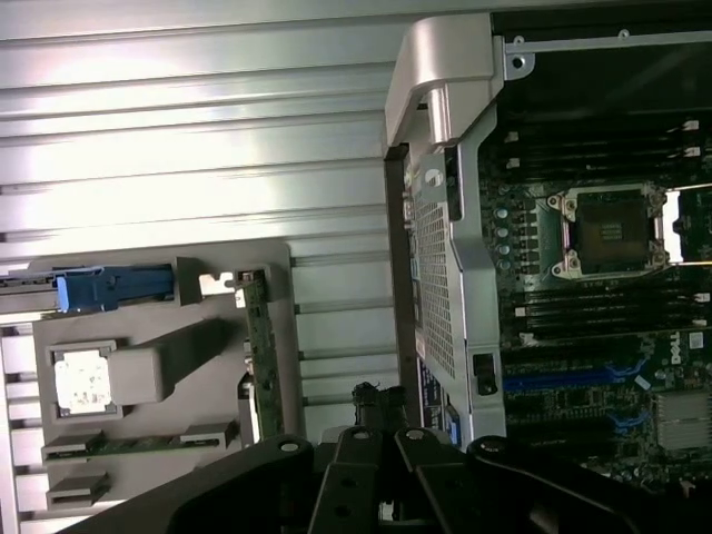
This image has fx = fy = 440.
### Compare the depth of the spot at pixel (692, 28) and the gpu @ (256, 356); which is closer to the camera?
The spot at pixel (692, 28)

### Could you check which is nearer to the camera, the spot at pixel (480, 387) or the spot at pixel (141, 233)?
The spot at pixel (480, 387)

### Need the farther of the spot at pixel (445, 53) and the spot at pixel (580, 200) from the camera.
The spot at pixel (580, 200)

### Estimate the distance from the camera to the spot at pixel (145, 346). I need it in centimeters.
Roughly 23.3 cm

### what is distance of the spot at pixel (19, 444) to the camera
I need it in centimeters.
Roughly 37.2 cm

